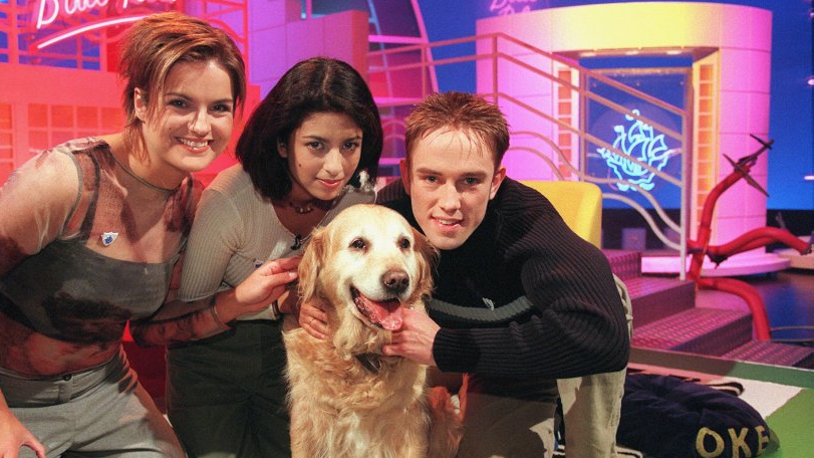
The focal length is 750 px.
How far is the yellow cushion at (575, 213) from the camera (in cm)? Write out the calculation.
Opposite edges: (532, 180), (601, 248)
Physical span ≈ 38.1 cm
Span in the image = √((601 − 532)² + (248 − 180)²) = 97 px
Distance = focal length × physical span / span in the image = 750 × 38.1 / 97 = 294.6 cm
